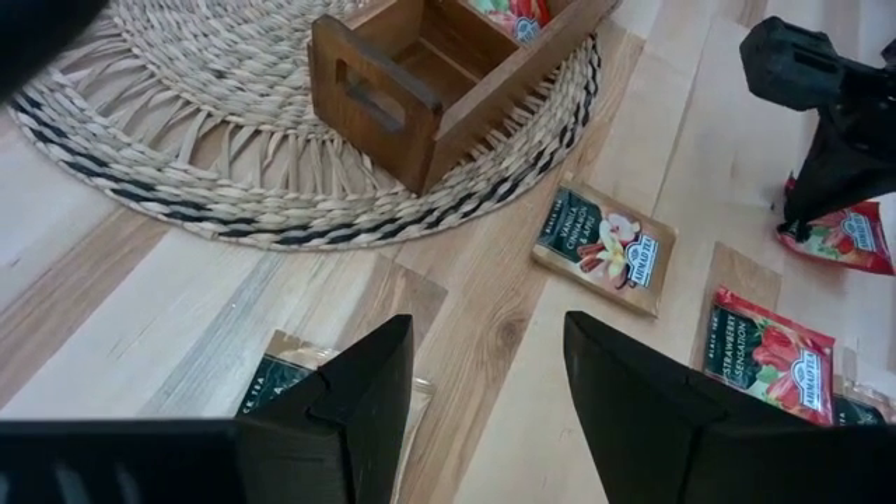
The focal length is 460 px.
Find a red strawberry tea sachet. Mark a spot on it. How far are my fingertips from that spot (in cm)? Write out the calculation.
Where the fingertips would meet: at (492, 335), depth ~ 11.0 cm
Red strawberry tea sachet: at (766, 357), depth ~ 24.6 cm
Forward = object depth - fingertip depth = 24.6 - 11.0 = 13.6 cm
Right of the fingertips ~ 16.3 cm
Down from the fingertips ~ 3.7 cm
Distance = sqrt(forward**2 + right**2 + down**2) = sqrt(13.6**2 + 16.3**2 + 3.7**2) = 21.5 cm
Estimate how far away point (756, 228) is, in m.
0.288
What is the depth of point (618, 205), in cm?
26.9
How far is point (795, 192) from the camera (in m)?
0.286
